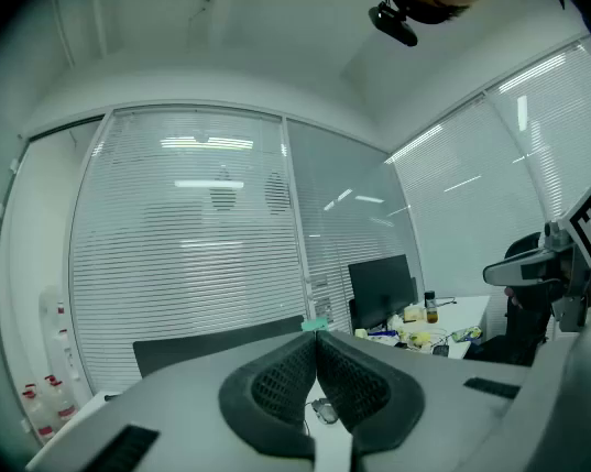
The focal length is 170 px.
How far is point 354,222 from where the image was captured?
1.179 m

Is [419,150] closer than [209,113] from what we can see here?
No

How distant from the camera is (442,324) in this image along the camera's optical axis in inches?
28.18

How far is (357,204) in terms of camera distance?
1.238m

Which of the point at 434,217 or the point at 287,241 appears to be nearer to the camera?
the point at 287,241

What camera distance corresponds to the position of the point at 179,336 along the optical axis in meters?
0.623

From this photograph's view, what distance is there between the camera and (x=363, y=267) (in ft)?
2.962

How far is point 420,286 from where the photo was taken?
1317 mm

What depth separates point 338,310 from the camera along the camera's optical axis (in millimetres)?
945

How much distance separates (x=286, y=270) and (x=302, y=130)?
3.589ft

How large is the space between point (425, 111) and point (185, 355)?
2696 mm

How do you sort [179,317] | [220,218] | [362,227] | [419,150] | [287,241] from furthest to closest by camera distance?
[419,150] > [362,227] > [287,241] > [220,218] > [179,317]

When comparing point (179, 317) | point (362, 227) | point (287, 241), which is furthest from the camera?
point (362, 227)

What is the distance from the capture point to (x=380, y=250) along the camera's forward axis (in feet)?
3.970

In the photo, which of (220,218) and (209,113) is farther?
(209,113)

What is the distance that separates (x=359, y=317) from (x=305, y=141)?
4.211ft

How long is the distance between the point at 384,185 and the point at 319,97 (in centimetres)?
113.5

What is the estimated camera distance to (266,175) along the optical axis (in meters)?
1.029

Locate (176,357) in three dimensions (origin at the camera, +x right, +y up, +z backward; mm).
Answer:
(-536, -507, -545)

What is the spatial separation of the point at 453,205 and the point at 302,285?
1.515 m

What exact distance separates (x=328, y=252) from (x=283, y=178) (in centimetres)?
55.7

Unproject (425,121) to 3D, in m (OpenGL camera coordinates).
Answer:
(1.307, 1.251, -1.268)

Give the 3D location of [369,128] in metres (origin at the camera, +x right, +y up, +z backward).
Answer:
(0.815, 1.275, -1.657)
